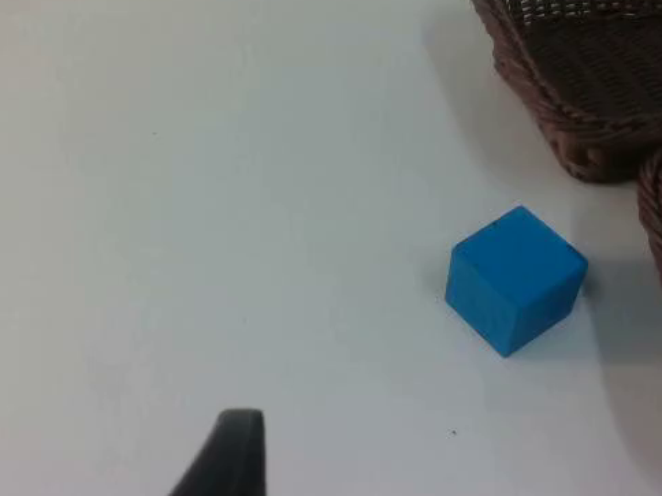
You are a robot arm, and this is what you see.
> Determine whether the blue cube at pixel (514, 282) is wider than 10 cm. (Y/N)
N
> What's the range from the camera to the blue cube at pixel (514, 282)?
About 42.1 cm
